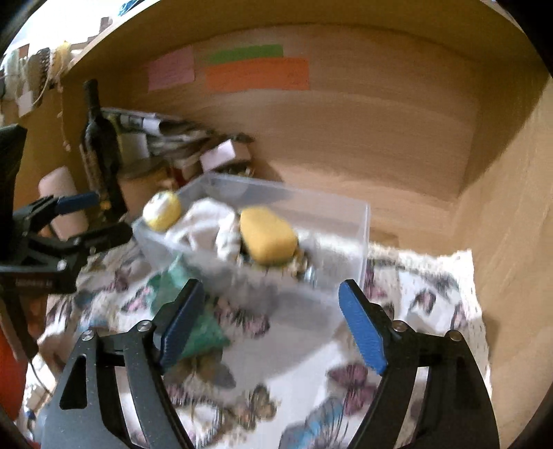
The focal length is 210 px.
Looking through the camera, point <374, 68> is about 0.25 m away.
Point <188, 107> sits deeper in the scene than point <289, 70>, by 0.09 m.
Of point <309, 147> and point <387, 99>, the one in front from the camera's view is point <387, 99>.
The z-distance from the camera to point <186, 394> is 0.13 m.
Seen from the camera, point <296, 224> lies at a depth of 0.33 m.
